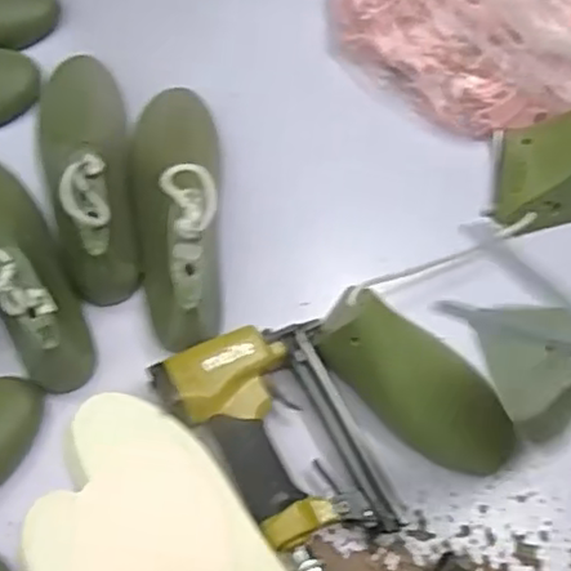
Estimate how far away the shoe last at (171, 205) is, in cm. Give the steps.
Endpoints: (176, 89), (176, 352)
Physical size: about 22.0 cm
Apparent size = 352 - 89 = 263 px
Focal length: about 750 px
Depth = focal length * physical size / apparent size = 750 * 22.0 / 263 = 62.7 cm
